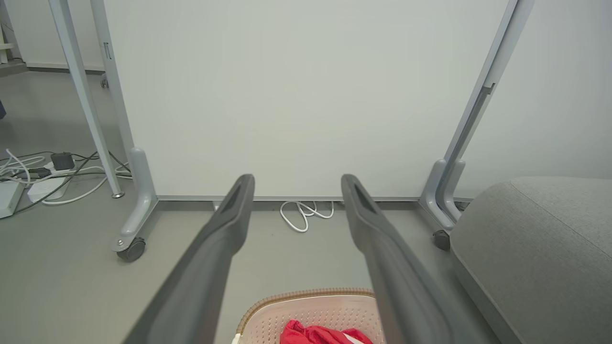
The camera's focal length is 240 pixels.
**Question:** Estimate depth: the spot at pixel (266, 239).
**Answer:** approximately 72cm

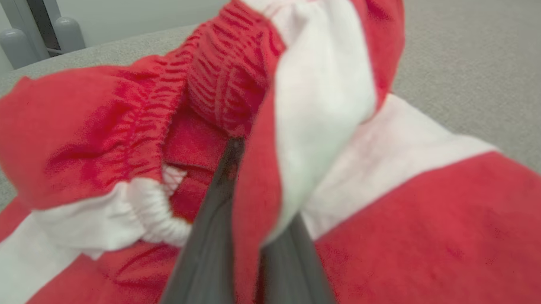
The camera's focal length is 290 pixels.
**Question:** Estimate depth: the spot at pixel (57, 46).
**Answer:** approximately 45cm

